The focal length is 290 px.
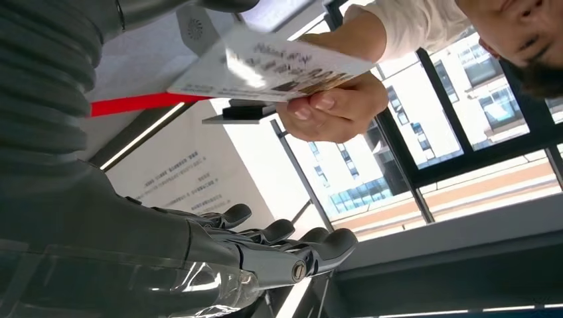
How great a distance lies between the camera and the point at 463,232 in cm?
295.3

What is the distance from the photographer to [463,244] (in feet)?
9.782

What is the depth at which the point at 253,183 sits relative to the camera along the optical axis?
3.288 m

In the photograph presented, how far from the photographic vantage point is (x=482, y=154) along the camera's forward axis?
3.121 meters

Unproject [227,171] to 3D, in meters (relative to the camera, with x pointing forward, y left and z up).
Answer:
(3.406, 0.636, -0.101)

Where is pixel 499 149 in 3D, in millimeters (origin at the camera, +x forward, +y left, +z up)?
(3036, -2345, 144)

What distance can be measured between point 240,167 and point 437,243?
2.343 m

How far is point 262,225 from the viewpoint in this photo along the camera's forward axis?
339.3cm

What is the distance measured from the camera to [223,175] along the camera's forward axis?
344.7 cm

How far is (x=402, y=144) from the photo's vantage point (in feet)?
11.314

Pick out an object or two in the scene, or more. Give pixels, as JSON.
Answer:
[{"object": "card", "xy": [265, 66]}]

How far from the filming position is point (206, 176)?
3562 mm
